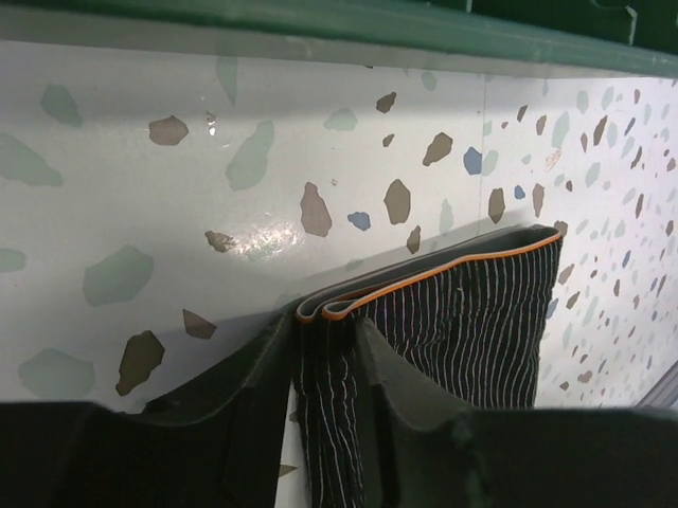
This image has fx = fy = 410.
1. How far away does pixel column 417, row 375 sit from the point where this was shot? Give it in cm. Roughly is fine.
9 centimetres.
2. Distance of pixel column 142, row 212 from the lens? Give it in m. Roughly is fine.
0.11 metres.
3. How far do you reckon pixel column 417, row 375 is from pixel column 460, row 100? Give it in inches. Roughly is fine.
5 inches.
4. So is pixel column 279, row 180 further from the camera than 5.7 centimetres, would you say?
Yep.
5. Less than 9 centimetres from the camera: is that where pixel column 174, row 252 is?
Nope.
